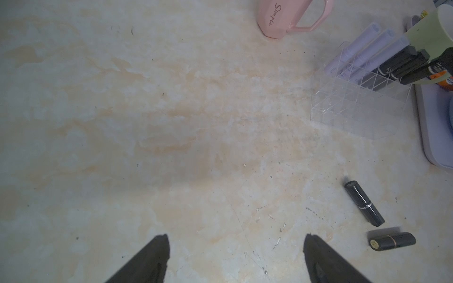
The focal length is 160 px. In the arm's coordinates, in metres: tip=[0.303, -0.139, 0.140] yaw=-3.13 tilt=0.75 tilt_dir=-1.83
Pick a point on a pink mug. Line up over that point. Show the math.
Pink mug: at (280, 14)
Going straight down, the gripper lands at: (209, 214)
Gap right in the image ≈ 0.098 m
Gap up in the image ≈ 0.286 m
Image right, in the arm's axes = (cos(yaw), sin(yaw)) = (cos(-3.13), sin(-3.13)) = (-1.000, -0.012)
Image up, in the arm's axes = (-sin(yaw), cos(yaw)) = (0.012, -1.000)
Move = gap right · image right + gap up · image up = 0.098 · (-1.000, -0.012) + 0.286 · (0.012, -1.000) = (-0.095, -0.287) m
Target = tip + move = (0.303, -0.139) + (-0.095, -0.287) = (0.208, -0.426) m
Length of the move = √((-0.095)² + (-0.287)²) = 0.302 m
Already lined up (within 0.02 m)? 0.302 ≥ 0.02, so no
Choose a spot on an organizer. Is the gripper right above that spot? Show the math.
Organizer: at (364, 111)
Going straight down, the gripper lands at: (209, 214)
Gap right in the image ≈ 0.303 m
Gap up in the image ≈ 0.175 m
Image right, in the arm's axes = (cos(yaw), sin(yaw)) = (cos(-3.13), sin(-3.13)) = (-1.000, -0.012)
Image up, in the arm's axes = (-sin(yaw), cos(yaw)) = (0.012, -1.000)
Move = gap right · image right + gap up · image up = 0.303 · (-1.000, -0.012) + 0.175 · (0.012, -1.000) = (-0.301, -0.179) m
Target = tip + move = (0.303, -0.139) + (-0.301, -0.179) = (0.002, -0.318) m
Length of the move = √((-0.301)² + (-0.179)²) = 0.350 m
Lined up (within 0.02 m)? 0.350 ≥ 0.02, so no
